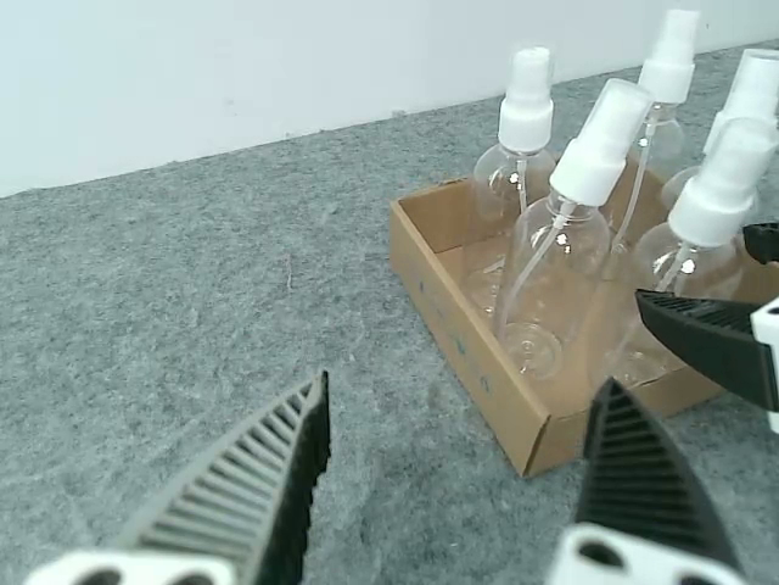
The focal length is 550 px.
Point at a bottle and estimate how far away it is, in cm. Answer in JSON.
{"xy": [561, 240], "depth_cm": 23.9}
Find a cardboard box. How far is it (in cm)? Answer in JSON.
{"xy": [537, 421], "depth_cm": 22.3}
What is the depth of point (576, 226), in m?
0.234
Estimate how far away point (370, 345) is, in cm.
32.7
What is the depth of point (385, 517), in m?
0.260
